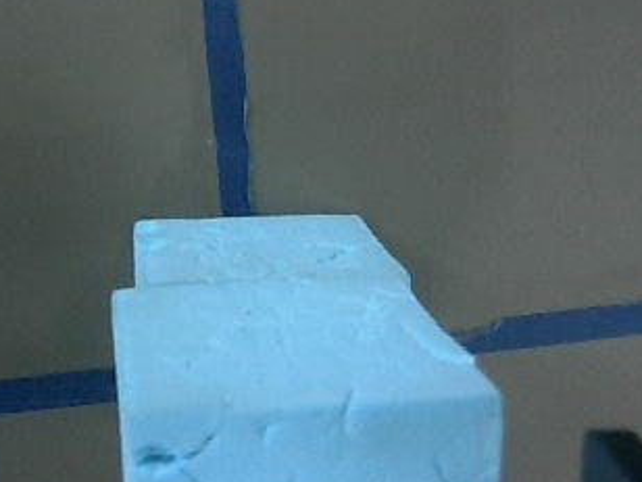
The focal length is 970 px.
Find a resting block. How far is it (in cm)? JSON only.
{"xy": [313, 430], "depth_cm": 14.8}
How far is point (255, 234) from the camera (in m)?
0.246
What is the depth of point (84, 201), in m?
0.258
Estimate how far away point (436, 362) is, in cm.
16.3
